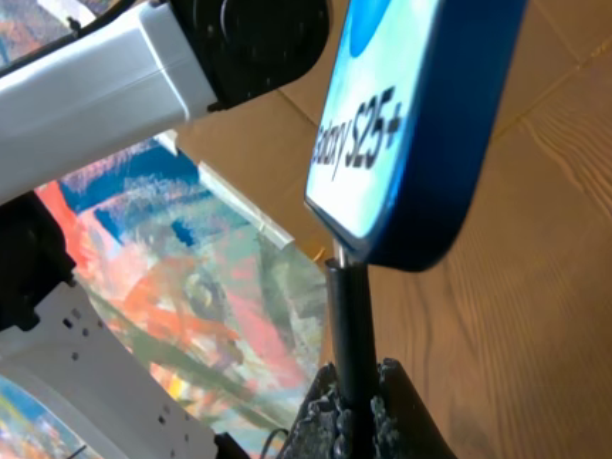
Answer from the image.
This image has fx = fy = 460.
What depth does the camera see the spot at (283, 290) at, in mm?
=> 1018mm
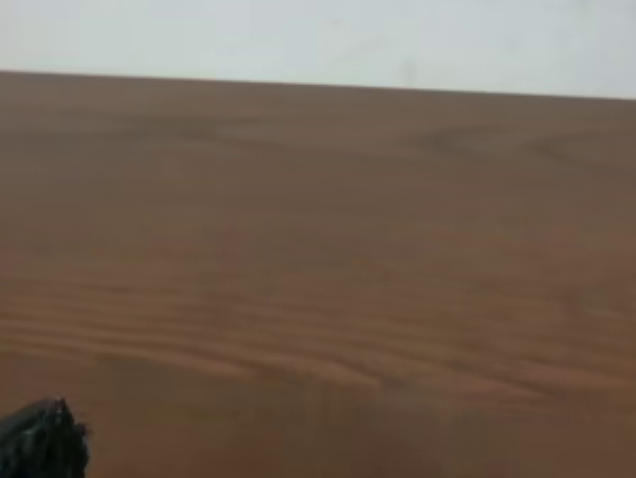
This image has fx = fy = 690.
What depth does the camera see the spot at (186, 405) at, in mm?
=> 326mm
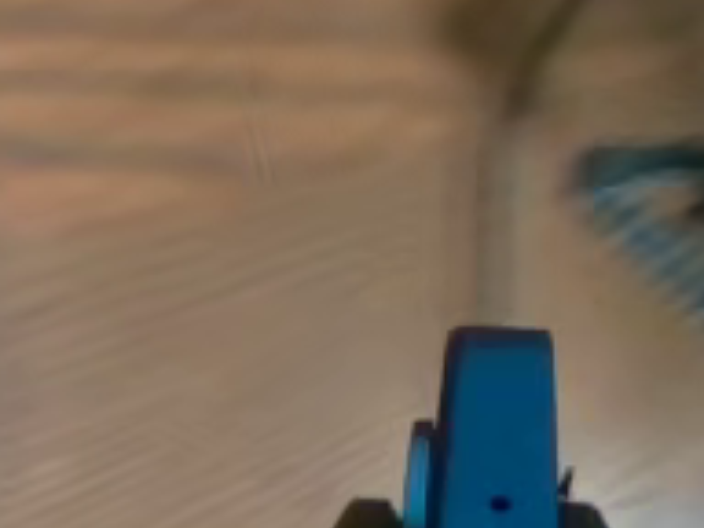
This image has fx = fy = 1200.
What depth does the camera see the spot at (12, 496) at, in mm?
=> 275mm
